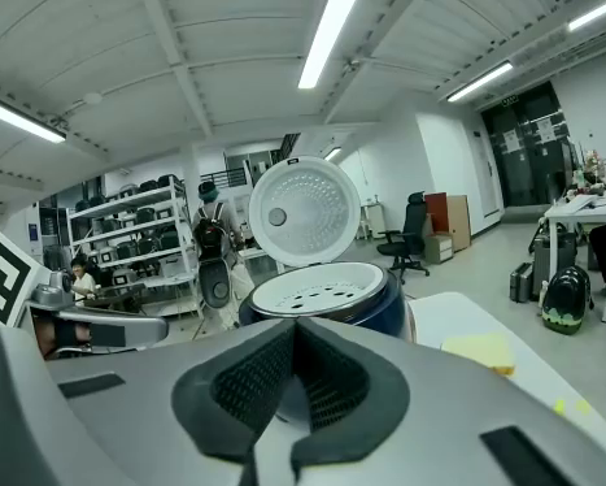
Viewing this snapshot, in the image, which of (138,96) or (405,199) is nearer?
(138,96)

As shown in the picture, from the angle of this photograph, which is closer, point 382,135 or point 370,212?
point 382,135

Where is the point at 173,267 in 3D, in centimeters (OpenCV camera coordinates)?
(-182.4, 37.6, 247.6)

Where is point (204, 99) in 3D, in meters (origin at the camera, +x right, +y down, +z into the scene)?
(-1.318, -1.878, 2.019)

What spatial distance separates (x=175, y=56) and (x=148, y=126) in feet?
5.360

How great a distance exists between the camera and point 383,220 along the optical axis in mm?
3950

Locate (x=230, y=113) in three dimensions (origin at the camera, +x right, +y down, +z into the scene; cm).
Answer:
(-113.3, -198.6, 253.8)

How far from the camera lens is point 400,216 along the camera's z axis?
3531mm

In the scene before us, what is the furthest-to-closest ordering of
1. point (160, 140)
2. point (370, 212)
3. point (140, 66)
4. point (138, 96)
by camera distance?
point (370, 212), point (160, 140), point (138, 96), point (140, 66)

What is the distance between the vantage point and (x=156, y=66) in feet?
3.936

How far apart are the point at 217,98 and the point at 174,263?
7.749 feet

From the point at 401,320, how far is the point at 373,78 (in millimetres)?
3276

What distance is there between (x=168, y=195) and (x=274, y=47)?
2.396m

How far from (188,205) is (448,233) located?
405.9cm

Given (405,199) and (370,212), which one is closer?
(405,199)

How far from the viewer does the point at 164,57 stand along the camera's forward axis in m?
1.136

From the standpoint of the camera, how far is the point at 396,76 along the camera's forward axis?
7.049ft

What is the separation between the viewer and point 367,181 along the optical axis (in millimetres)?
4182

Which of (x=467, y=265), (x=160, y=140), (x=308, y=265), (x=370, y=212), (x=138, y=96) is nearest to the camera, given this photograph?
(x=308, y=265)

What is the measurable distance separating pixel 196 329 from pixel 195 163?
8.087ft

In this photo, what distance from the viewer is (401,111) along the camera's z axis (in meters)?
2.782

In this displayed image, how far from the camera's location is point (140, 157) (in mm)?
2523

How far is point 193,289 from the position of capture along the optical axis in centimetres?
249.1
